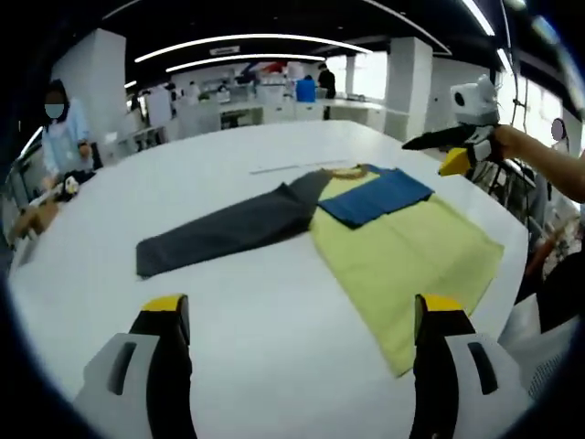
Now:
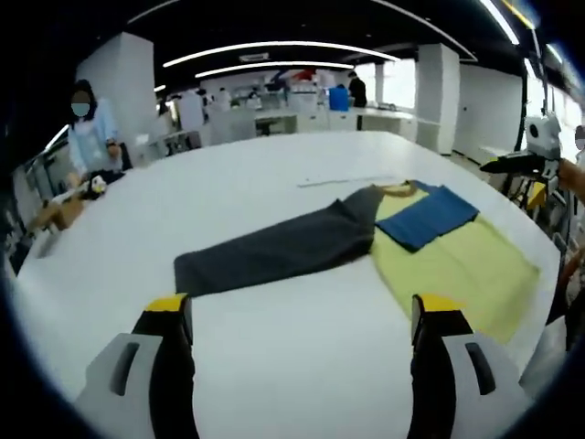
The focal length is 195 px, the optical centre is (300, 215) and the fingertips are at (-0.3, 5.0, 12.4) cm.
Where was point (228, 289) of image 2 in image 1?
[180, 266]
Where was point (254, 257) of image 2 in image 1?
[204, 237]
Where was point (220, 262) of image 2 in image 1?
[175, 243]
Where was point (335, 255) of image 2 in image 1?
[273, 232]
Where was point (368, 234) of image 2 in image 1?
[308, 213]
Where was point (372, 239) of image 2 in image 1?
[311, 216]
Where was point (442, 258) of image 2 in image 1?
[388, 235]
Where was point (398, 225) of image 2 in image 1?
[342, 204]
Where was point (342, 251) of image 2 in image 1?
[279, 228]
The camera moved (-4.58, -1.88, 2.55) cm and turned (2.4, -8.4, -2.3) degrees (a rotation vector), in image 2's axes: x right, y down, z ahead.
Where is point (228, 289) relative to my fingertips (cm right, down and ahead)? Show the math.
Match in image 1: (180, 266)
Lens distortion: noticeable, but triangulation still works here
Corrected for the turn = (180, 266) rotated by (-2.4, 8.4, 2.3) degrees = (213, 267)
Disparity in y = 267 - 289 = -22 px
Pixels from centre = 267 - 215 = 52 px
Depth = (focal length * move down - pixels from centre * move ahead) / disparity = (195 * (-1.88) - 52 * 2.55) / (-22) = (-366.6 - 132.6) / (-22) = -499.2 / (-22) = 22.7 cm
Right of the camera ≈ -9.3 cm
Down from the camera ≈ 9.6 cm
From the fingertips = (right, down, depth) - fingertips = (-9.3, 9.6, 22.7) - (-0.3, 5.0, 12.4) = (-9.0, 4.6, 10.3) cm
Between the fingers? no
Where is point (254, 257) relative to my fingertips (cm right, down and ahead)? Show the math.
Match in image 1: (204, 237)
Lens distortion: too large to triangulate
Estimated depth ≈ 27.3 cm
Right of the camera ≈ -6.7 cm
Down from the camera ≈ 6.1 cm
From the fingertips = (right, down, depth) - fingertips = (-6.7, 6.1, 27.3) - (-0.3, 5.0, 12.4) = (-6.4, 1.1, 14.9) cm
Between the fingers? no
